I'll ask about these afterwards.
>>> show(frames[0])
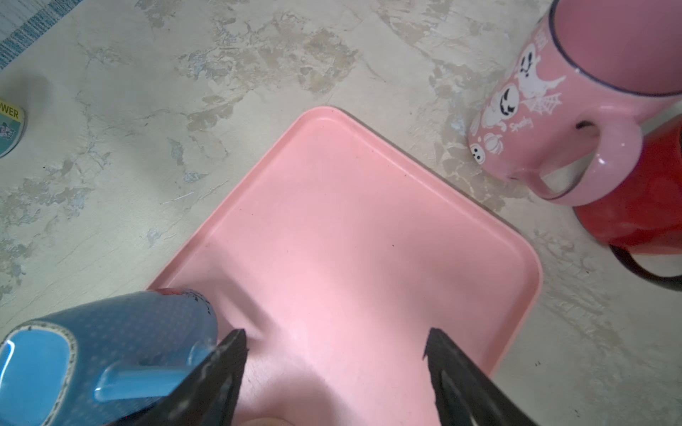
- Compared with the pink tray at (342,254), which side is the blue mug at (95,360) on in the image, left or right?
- Left
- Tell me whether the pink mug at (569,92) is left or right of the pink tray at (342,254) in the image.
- Right
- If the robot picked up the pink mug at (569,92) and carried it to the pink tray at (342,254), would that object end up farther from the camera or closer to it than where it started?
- Farther
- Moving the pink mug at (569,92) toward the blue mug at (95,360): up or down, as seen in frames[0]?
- Down
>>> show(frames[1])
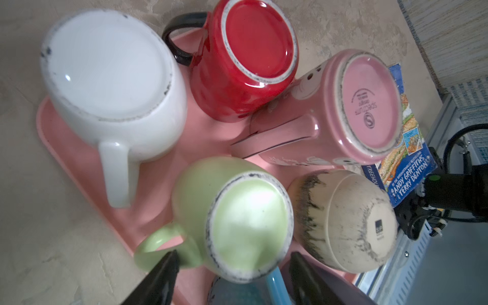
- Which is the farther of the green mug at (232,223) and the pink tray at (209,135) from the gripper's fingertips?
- The pink tray
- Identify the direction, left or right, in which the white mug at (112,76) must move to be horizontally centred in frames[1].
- Right
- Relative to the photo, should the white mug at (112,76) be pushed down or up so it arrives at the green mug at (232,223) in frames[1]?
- Down
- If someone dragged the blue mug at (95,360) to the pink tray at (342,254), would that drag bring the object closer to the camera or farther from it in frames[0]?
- Farther
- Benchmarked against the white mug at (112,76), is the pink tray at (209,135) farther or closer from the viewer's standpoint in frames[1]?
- Farther
